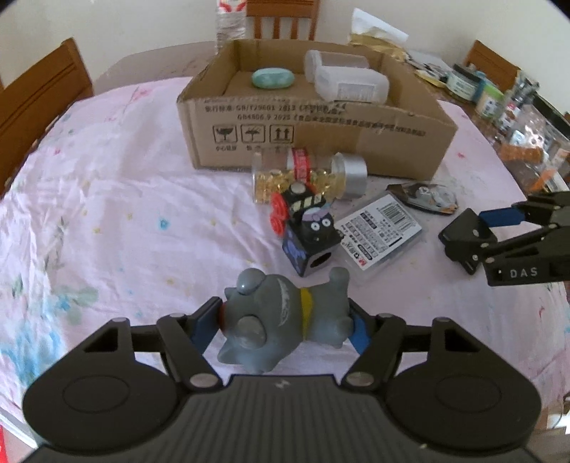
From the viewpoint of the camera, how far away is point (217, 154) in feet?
0.742

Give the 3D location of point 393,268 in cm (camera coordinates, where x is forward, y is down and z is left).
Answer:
(19.5, 2.3, -8.7)

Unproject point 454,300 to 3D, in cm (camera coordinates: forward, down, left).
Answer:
(18.1, 5.0, -14.2)

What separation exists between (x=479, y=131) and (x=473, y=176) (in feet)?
0.592

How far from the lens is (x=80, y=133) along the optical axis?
281mm

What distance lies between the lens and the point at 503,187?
27.2cm

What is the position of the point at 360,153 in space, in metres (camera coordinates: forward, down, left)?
(0.222, -0.077, -0.070)

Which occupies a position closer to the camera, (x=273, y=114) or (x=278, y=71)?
(x=273, y=114)

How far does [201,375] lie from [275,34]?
1.327 metres

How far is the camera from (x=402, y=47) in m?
0.413

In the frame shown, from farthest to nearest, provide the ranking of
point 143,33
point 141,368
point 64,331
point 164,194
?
point 143,33, point 164,194, point 64,331, point 141,368

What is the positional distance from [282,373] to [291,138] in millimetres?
179

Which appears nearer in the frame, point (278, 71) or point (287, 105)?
point (287, 105)

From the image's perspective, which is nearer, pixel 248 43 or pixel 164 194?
pixel 164 194

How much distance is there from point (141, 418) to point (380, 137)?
9.36 inches

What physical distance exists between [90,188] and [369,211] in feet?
0.901

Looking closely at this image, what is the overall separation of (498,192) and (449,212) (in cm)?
13.3

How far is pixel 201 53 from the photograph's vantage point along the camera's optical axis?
0.465 metres

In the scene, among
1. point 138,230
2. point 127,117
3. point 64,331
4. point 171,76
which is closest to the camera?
point 64,331

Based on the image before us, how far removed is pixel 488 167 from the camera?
294 mm

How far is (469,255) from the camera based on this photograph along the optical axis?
175mm

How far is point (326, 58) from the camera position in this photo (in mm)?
310

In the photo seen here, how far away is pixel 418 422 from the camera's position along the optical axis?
40 millimetres
